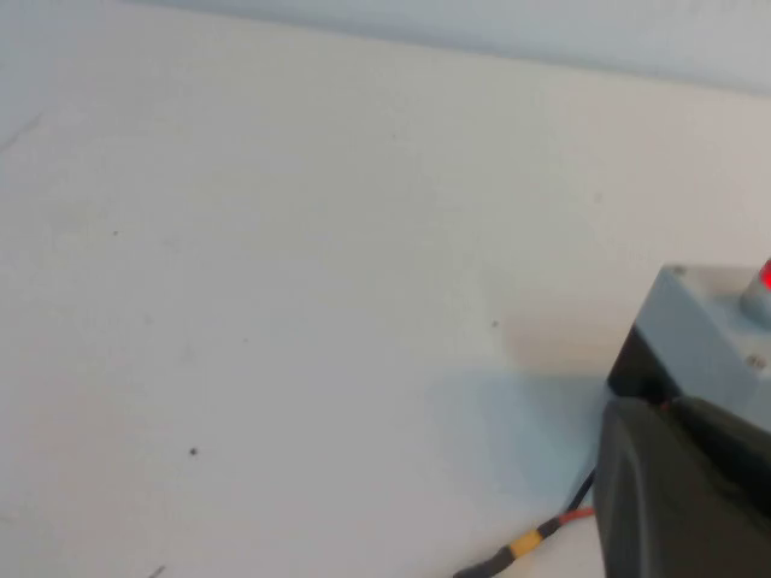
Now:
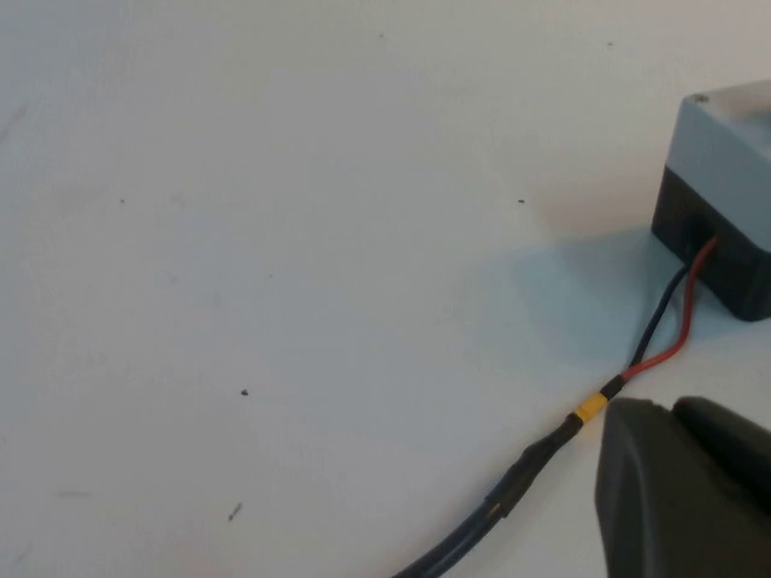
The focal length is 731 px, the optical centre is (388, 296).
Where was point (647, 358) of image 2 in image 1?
[583, 507]
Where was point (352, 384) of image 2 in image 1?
[300, 467]
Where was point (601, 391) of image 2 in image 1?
[538, 529]
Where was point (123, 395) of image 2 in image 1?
[70, 427]
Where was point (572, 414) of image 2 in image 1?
[507, 547]
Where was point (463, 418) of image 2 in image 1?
[401, 525]
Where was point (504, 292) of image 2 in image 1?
[462, 408]
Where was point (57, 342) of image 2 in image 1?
[15, 358]
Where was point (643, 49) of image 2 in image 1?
[628, 213]
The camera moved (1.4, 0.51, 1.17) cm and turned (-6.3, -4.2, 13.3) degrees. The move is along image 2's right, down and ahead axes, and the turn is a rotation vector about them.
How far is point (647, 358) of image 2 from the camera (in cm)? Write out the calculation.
Match in image 1: (583, 507)
Lens distortion: small
With the camera's turn undone = (583, 507) rotated by (6.3, 4.2, -13.3) degrees = (671, 371)
Disparity in x = 671 - 647 = 24 px
Pixels from centre = 671 - 388 = 283 px
Depth = (focal length * move right - pixels from centre * move ahead) / disparity = (731 * 1.4 - 283 * 1.17) / 24 = (1023.4 - 331.11) / 24 = 692.29 / 24 = 28.8 cm
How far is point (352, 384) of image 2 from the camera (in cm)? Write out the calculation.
Match in image 1: (300, 467)
Lens distortion: small
With the camera's turn undone = (300, 467) rotated by (6.3, 4.2, -13.3) degrees = (386, 393)
Disparity in x = 386 - 352 = 34 px
Pixels from centre = 386 - 388 = -2 px
Depth = (focal length * move right - pixels from centre * move ahead) / disparity = (731 * 1.4 - (-2) * 1.17) / 34 = (1023.4 - (-2.34)) / 34 = 1025.74 / 34 = 30.2 cm
